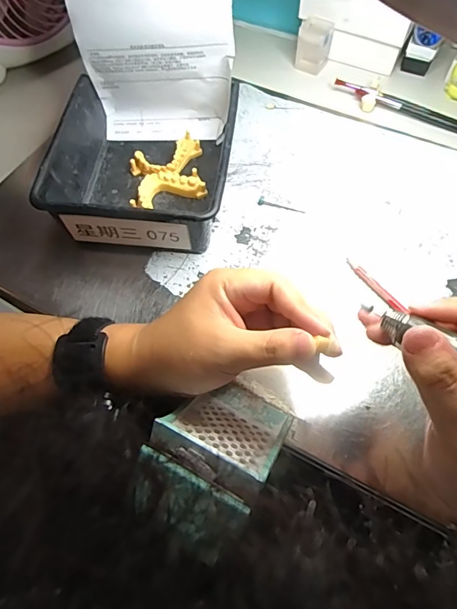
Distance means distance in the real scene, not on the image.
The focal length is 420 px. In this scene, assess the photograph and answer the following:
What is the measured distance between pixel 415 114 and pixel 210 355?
405 millimetres

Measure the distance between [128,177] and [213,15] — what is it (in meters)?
0.169

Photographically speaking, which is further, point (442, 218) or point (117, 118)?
point (117, 118)

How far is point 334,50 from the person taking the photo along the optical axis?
55.7 centimetres

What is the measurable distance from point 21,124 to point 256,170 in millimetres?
340

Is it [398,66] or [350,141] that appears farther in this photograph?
[398,66]

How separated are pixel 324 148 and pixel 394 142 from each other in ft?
0.261

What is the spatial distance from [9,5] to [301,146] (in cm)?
38.2

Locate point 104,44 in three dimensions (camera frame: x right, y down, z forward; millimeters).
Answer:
(-118, -247, 402)

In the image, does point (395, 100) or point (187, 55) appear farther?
point (395, 100)

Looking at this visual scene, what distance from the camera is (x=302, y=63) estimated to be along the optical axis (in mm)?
533

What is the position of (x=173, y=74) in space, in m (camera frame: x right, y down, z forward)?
(-0.055, -0.231, 0.426)

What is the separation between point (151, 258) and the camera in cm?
40.3

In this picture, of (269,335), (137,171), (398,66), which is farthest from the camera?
(398,66)

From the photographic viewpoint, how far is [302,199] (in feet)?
1.430

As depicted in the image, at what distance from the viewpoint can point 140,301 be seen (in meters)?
0.383

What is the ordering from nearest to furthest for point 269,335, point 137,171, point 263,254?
point 269,335
point 263,254
point 137,171

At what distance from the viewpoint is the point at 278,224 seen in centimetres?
42.1

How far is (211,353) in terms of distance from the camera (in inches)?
10.13

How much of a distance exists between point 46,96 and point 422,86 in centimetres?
48.6

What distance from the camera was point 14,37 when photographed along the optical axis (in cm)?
50.7

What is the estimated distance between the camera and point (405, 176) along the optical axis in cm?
44.4

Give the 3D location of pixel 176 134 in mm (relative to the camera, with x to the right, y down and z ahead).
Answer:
(-60, -194, 482)
